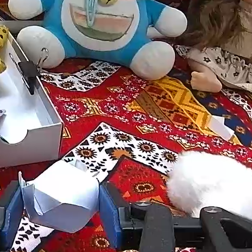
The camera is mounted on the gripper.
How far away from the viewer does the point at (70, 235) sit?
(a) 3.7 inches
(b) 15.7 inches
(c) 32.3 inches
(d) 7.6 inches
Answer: (d)
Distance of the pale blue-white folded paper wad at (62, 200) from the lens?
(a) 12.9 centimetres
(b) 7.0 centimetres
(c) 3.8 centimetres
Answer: (a)
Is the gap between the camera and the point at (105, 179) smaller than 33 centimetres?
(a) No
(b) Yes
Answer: (b)
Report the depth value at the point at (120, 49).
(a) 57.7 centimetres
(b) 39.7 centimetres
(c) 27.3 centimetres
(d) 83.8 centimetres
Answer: (b)
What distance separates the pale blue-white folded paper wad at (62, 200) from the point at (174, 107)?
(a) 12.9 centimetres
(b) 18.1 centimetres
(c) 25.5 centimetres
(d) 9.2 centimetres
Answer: (c)
